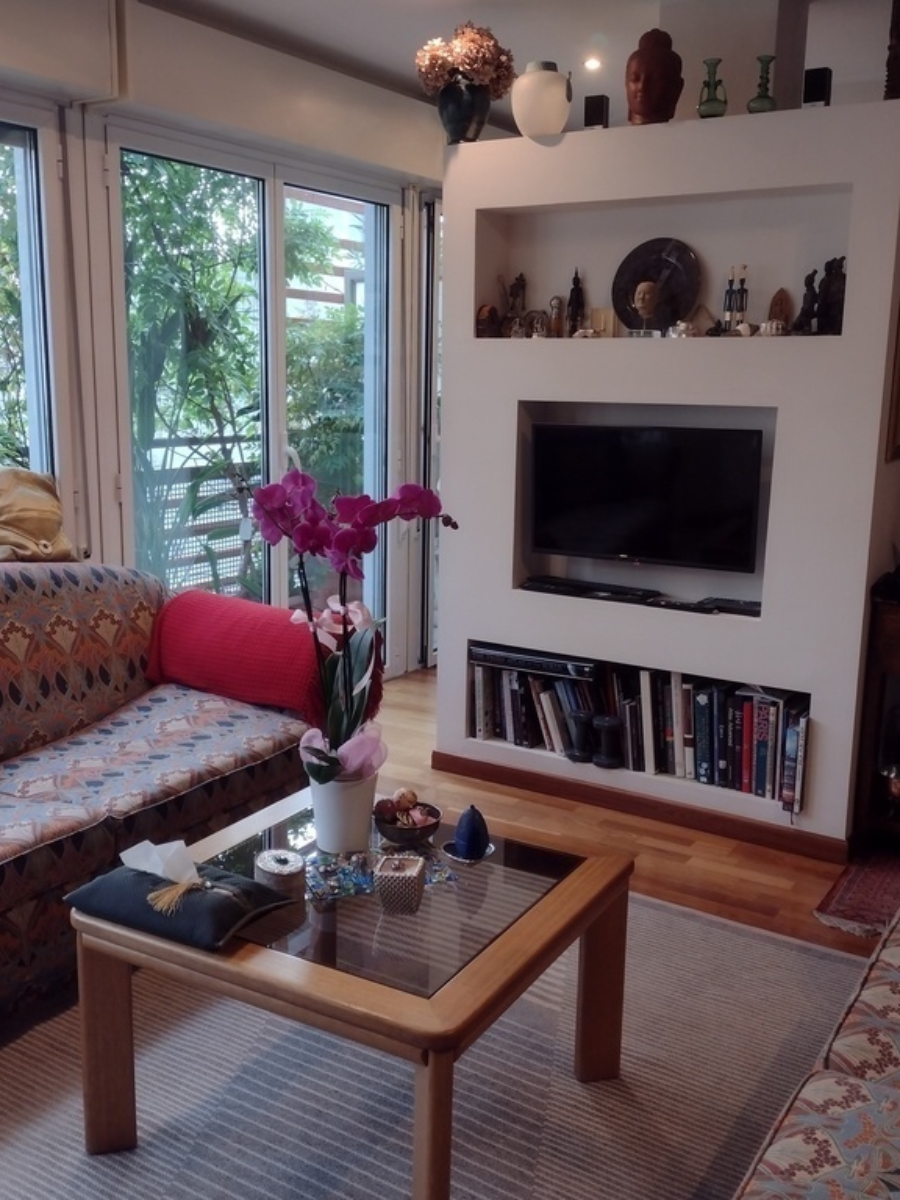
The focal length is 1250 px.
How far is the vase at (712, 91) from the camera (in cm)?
352.5
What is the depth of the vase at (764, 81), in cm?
345.2
